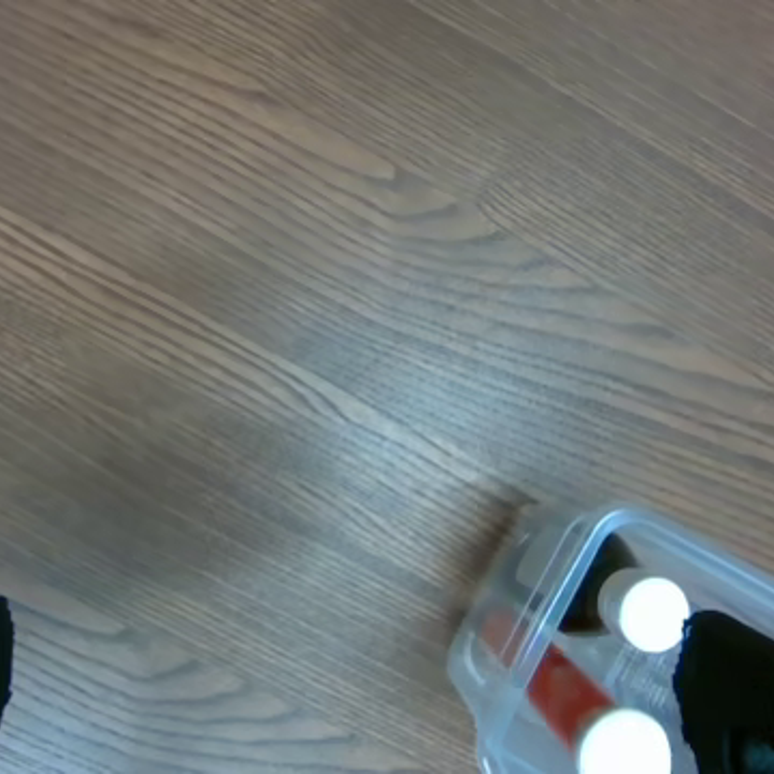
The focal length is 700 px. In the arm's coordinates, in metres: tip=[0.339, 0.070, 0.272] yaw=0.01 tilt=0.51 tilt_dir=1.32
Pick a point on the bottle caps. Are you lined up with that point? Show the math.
Bottle caps: at (652, 613)
Spot straight below the gripper: (263, 471)
Gap right in the image ≈ 0.152 m
Gap up in the image ≈ -0.049 m
Image right, in the arm's axes = (cos(yaw), sin(yaw)) = (cos(0.01), sin(0.01)) = (1.000, 0.010)
Image up, in the arm's axes = (-sin(yaw), cos(yaw)) = (-0.010, 1.000)
Move = gap right * image right + gap up * image up = 0.152 * (1.000, 0.010) + (-0.049) * (-0.010, 1.000) = (0.152, -0.047) m
New position = tip + move = (0.339, 0.070) + (0.152, -0.047) = (0.491, 0.023) m
Length of the move = sqrt(0.152^2 + (-0.047)^2) = 0.159 m
Lined up (within 0.02 m)? 0.159 >= 0.02, so no
